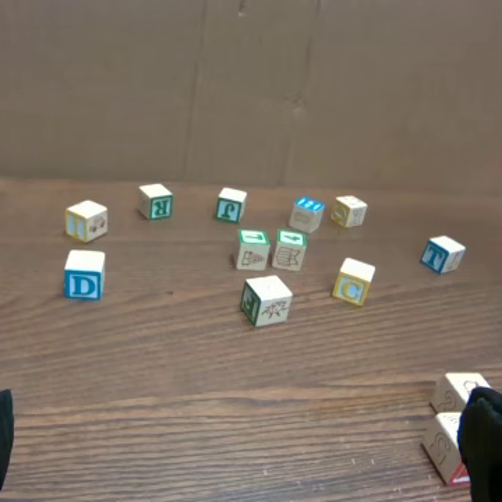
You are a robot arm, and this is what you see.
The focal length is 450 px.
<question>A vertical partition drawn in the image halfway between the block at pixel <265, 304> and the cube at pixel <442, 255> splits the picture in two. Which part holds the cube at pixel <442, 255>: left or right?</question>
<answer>right</answer>
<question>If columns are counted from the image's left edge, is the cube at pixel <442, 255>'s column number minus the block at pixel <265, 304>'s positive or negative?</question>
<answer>positive</answer>
